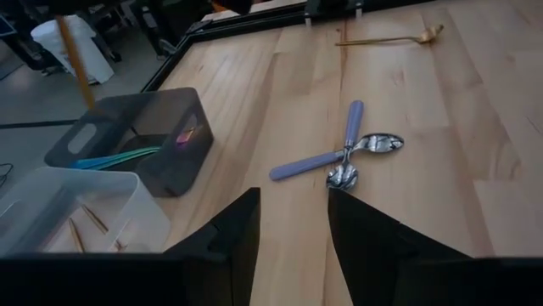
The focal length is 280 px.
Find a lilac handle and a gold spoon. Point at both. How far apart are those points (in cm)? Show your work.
Lilac handle: at (294, 168), depth ≈ 33.9 cm
Gold spoon: at (433, 31), depth ≈ 44.1 cm
Offset across the image ≈ 31.8 cm
Depth offset = 44.1 − 33.9 = 10.2 cm
Distance = √(offset across the image² + depth offset²) = √(31.8² + 10.2²) = 33.4 cm
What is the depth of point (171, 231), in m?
0.327
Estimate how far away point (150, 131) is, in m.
0.465
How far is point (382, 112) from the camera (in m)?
0.370
